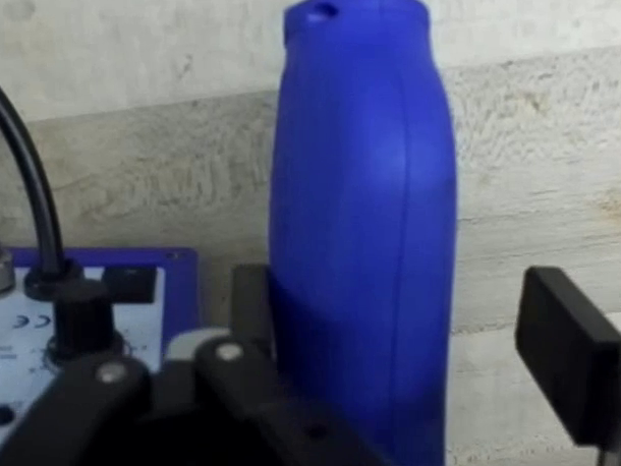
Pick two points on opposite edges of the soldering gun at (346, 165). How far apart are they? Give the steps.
True size ≈ 3.8 cm
Edge pixels: (273, 163), (456, 169)
Size in the image = sqrt((456 - 273)^2 + (169 - 163)^2) = 183 px
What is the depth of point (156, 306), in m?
0.195
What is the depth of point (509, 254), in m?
0.251
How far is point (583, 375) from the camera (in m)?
0.137
